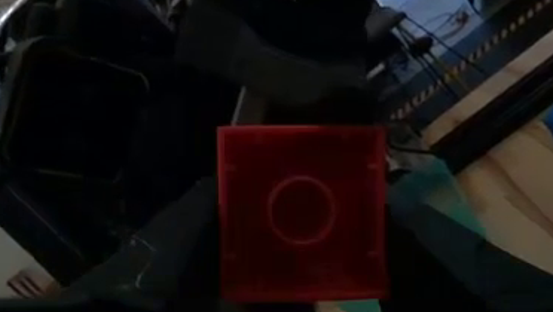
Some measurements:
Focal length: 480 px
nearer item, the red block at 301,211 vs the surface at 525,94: The red block at 301,211.
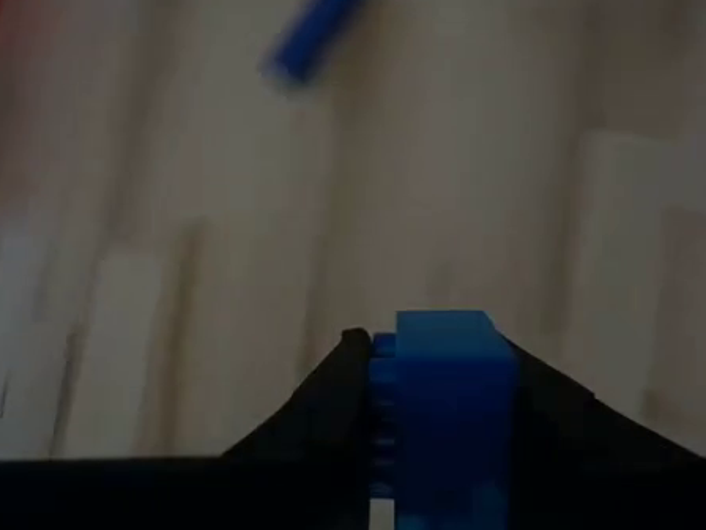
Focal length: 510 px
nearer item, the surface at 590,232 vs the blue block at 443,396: The blue block at 443,396.
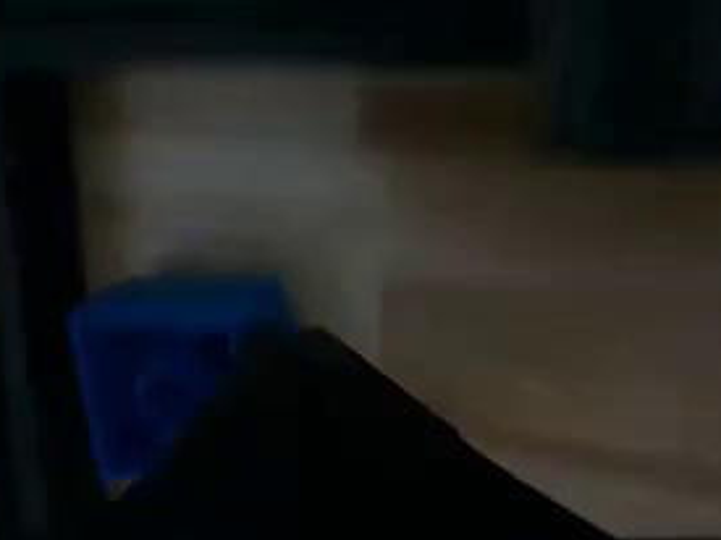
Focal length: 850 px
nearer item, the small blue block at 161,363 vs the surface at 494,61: The surface at 494,61.
